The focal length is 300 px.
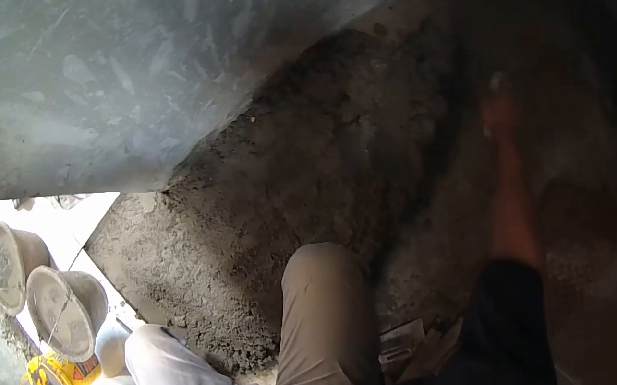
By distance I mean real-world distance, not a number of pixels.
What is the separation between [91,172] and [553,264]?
0.912 m

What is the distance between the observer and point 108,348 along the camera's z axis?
0.642 metres

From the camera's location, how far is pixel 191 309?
0.646m

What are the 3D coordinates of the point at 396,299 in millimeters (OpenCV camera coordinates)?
(232, 272, 710)

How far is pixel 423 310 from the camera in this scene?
27.80 inches

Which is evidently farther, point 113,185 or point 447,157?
point 447,157

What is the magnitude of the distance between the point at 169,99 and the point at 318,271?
12.67 inches

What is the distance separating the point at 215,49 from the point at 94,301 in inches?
25.43

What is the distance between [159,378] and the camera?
1.378 ft

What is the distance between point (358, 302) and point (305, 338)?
0.315ft

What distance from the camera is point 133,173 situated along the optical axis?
1.423 ft

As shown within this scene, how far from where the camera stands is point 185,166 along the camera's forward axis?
61.4 cm

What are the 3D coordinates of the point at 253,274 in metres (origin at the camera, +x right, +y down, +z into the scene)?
(-0.127, 0.188, 0.651)

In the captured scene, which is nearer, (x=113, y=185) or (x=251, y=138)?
(x=113, y=185)

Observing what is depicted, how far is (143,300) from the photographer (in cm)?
64.6

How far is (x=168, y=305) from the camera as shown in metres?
0.644

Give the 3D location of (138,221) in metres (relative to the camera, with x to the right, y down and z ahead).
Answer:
(-0.417, 0.057, 0.640)

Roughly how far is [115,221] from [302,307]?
0.550 m

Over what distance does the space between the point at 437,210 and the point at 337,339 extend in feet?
1.543

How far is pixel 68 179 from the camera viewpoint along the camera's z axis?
27.6 cm
